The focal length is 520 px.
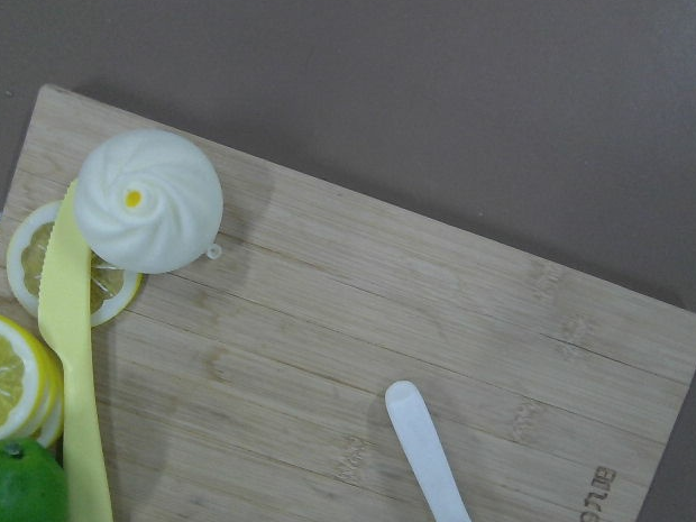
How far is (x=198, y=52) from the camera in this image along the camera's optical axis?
0.244 meters

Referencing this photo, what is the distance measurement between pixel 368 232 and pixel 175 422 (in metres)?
0.127

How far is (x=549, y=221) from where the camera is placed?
25.4cm

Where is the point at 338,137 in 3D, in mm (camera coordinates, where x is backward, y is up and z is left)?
(-248, 59, 5)

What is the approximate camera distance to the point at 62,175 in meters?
0.235

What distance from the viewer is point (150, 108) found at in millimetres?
246

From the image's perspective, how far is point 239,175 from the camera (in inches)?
9.37

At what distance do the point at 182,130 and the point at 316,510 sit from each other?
189 mm

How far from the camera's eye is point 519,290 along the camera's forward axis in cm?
24.5

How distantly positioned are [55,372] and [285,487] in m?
0.117

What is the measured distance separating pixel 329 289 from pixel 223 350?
0.187 feet

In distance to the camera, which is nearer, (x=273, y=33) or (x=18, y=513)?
(x=18, y=513)

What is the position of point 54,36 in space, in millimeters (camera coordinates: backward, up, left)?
(-243, 104, 136)

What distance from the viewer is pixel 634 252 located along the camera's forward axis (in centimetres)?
25.5

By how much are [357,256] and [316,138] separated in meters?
0.059

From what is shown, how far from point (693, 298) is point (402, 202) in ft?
0.502

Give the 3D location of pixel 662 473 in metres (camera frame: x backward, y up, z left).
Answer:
(-0.262, -0.108, -0.160)

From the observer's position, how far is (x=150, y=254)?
0.680 ft

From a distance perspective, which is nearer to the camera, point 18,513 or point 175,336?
point 18,513

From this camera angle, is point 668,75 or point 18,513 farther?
point 668,75

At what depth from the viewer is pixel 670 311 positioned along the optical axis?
0.247 meters
